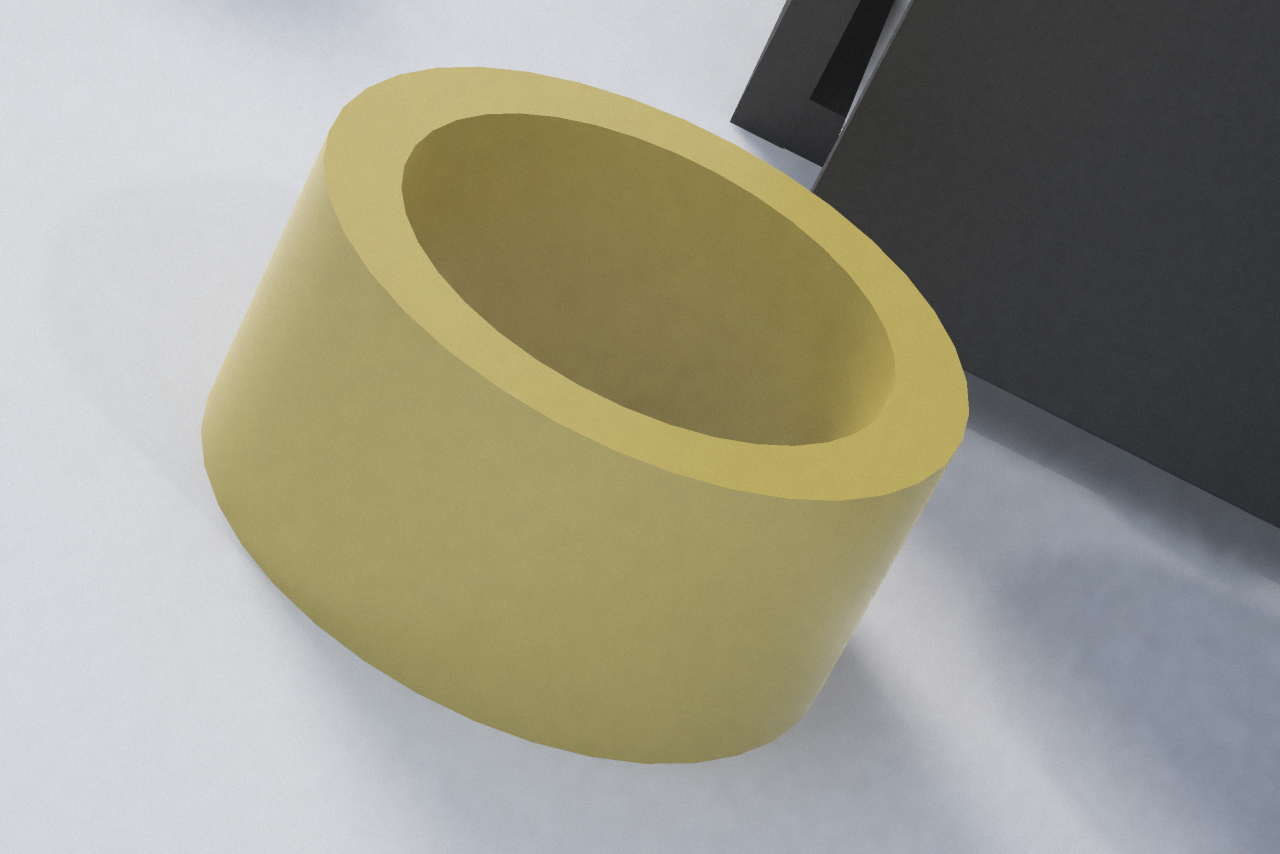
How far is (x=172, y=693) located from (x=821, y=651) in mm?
96

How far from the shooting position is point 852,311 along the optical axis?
0.643 meters

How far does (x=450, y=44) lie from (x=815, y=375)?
137 mm

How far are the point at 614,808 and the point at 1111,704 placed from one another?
108mm

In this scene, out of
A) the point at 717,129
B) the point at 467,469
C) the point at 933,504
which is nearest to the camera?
the point at 467,469

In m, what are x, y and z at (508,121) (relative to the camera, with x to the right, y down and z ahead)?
(-0.019, -0.045, 0.641)

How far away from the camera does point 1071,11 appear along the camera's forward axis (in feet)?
2.238

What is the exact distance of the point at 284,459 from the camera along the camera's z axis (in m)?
0.603

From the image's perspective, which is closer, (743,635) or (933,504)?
(743,635)

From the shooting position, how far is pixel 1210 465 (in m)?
0.713

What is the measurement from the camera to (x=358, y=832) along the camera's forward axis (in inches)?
22.44

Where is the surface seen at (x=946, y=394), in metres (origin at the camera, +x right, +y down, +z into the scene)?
(0.044, -0.005, 0.627)

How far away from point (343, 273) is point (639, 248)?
79 mm

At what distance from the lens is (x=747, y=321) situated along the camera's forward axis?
65.8 centimetres

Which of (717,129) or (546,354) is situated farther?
(717,129)

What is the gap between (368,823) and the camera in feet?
1.877

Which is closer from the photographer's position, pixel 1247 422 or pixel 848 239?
pixel 848 239

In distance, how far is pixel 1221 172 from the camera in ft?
2.262

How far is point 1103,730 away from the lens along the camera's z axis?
66.7cm

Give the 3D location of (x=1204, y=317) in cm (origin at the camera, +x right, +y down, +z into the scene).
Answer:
(9.0, -1.7, 70.1)

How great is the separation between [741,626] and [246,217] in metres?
0.127

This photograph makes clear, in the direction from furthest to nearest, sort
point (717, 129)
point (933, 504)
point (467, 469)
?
point (717, 129)
point (933, 504)
point (467, 469)
